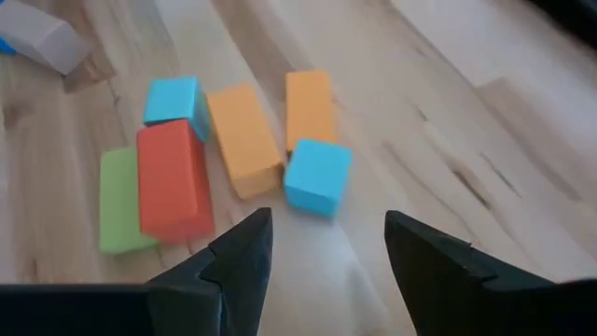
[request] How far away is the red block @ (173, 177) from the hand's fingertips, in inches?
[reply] 3.6 inches
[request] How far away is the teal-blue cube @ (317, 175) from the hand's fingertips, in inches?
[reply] 1.8 inches
